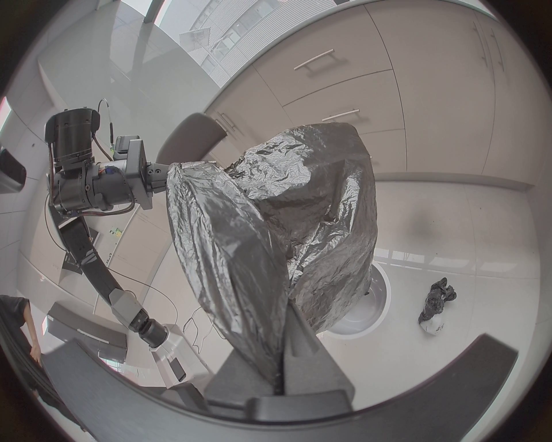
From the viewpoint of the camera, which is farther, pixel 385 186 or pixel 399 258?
pixel 385 186

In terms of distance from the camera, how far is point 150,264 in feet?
6.385

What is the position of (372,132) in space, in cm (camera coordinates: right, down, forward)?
(38.2, -35.2, 47.2)

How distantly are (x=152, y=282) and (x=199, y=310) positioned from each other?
1.735 m

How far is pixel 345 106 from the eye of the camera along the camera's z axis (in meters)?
0.436

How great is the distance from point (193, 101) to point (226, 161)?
0.610 metres

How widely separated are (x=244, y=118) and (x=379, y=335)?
44.20 inches

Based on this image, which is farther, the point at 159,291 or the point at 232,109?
the point at 159,291

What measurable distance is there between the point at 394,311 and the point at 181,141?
1.152 m

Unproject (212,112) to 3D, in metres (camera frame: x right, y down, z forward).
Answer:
(-0.364, -0.626, 0.697)

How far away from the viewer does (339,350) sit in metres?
0.429

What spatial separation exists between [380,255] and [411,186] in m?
0.404

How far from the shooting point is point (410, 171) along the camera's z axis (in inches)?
20.23

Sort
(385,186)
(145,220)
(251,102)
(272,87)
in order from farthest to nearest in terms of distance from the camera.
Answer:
(145,220) > (385,186) > (251,102) > (272,87)

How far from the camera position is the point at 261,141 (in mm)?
786

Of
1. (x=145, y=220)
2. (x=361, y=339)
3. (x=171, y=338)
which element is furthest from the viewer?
(x=145, y=220)

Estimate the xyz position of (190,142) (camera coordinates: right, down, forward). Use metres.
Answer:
(-0.412, -0.382, 0.609)

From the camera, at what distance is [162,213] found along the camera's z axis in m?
2.059

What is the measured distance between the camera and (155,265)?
200.4cm

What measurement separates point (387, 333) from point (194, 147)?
1.124 m

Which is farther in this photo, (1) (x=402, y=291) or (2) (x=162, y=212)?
(2) (x=162, y=212)

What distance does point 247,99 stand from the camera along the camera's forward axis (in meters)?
0.567

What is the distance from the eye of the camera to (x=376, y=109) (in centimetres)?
38.7
